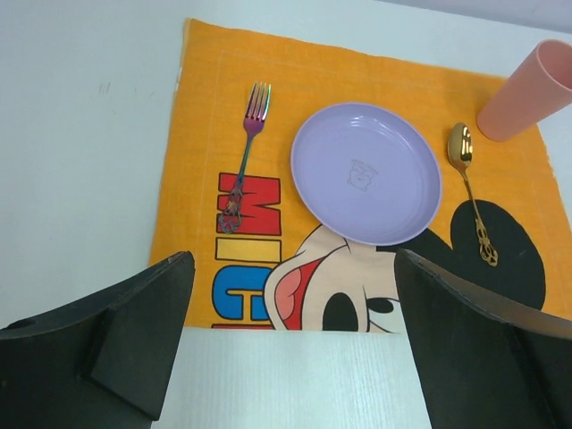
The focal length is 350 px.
Prompt: Estimate the distance between the fingertips and the spoon at (459, 147).
Response: Around 0.427 m, I'd say.

Prompt: The orange cloth at (310, 76), relative to the gripper: left side or right side?
Response: Going by the photo, right.

Prompt: If we only count the gripper's forward direction, how far is the orange cloth at (310, 76) from the fingertips?
Response: 0.395 m from the fingertips.

Prompt: how far r the fingers from the placemat at (282, 273)
Response: The placemat at (282, 273) is 0.246 m away.

